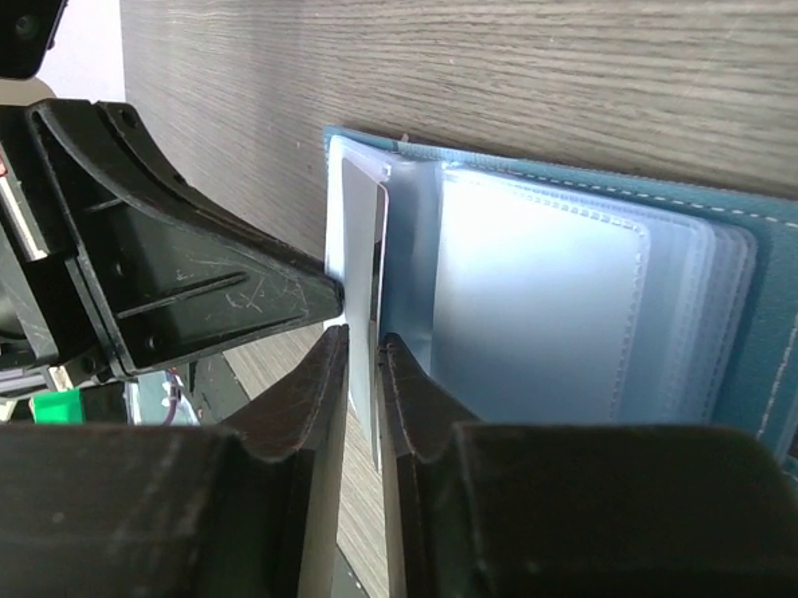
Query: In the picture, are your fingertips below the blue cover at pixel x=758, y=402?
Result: No
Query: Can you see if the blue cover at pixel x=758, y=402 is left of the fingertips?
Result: No
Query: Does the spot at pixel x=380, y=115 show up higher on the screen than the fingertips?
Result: Yes
